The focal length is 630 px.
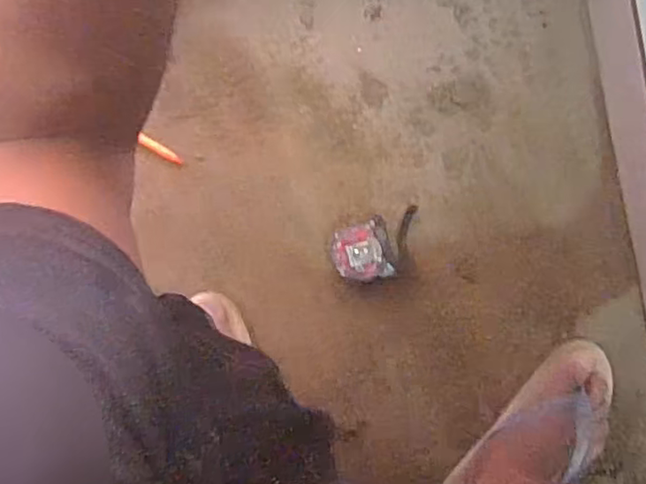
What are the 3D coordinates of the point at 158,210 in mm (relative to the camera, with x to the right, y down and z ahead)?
(-171, -32, 672)

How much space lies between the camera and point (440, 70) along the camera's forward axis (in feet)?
2.185

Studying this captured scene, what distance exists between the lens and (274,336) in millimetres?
692

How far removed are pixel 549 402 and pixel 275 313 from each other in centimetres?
32.0

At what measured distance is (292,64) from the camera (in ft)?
2.164

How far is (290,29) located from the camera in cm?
65.5

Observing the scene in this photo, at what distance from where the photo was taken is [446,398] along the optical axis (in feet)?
2.306

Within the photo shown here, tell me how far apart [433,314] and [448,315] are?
0.017m

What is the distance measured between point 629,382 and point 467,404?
0.634 ft

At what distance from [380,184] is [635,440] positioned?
446 millimetres

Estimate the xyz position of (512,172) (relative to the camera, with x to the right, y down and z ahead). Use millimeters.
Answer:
(206, -76, 677)

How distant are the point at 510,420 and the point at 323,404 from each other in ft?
0.692

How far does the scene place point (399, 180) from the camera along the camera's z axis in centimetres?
67.5

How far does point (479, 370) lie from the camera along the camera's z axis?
0.700m

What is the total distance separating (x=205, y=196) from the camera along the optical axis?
0.681 meters

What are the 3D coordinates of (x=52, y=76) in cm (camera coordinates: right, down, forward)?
(-10.2, -6.3, 24.8)

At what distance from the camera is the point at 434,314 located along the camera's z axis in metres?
0.695

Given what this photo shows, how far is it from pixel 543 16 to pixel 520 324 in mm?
334
